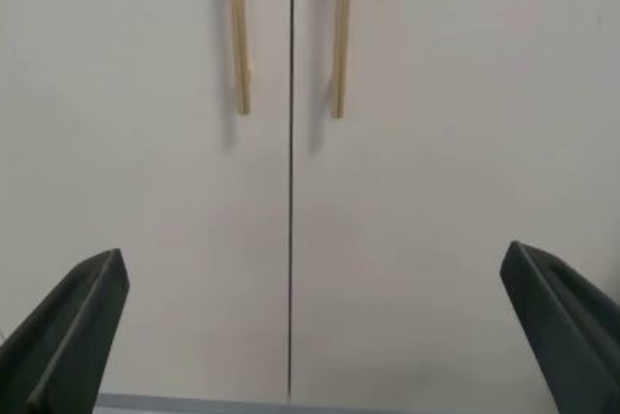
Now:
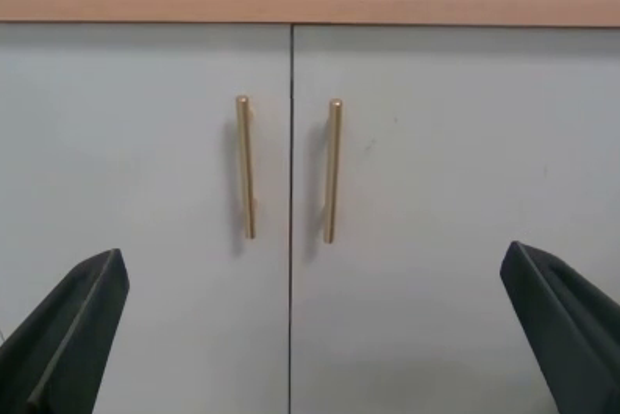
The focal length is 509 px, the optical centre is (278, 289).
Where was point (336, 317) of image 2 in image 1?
[344, 229]
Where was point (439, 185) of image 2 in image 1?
[467, 45]
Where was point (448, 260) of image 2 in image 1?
[476, 149]
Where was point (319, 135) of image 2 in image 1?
out of view
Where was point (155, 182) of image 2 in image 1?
[132, 49]
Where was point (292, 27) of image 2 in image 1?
out of view
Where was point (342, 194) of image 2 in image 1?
[352, 61]
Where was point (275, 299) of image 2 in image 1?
[274, 206]
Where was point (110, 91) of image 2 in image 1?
out of view
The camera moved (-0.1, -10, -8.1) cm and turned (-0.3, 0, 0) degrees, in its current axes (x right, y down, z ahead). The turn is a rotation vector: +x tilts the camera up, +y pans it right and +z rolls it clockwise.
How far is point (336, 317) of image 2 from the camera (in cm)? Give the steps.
Match in image 1: (344, 229)
Lens distortion: small
With the camera's turn undone = (344, 229) rotated by (0.3, 0, 0) degrees = (344, 226)
Shift in y = 226 - 317 = -91 px
Pixels from centre = 226 - 289 = -63 px
Depth = (focal length * move down - pixels from centre * move ahead) / shift = (509 * (-10) - (-63) * (-8.1)) / (-91) = (-5090 - 510.3) / (-91) = -5600.3 / (-91) = 61.5 cm
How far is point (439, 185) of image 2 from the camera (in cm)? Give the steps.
Match in image 1: (467, 45)
Lens distortion: small
With the camera's turn undone = (467, 45) rotated by (0.3, 0, 0) degrees = (467, 42)
Shift in y = 42 - 185 = -143 px
Pixels from centre = 42 - 289 = -247 px
Depth = (focal length * move down - pixels from centre * move ahead) / shift = (509 * (-10) - (-247) * (-8.1)) / (-143) = (-5090 - 2000.7) / (-143) = -7090.7 / (-143) = 49.6 cm
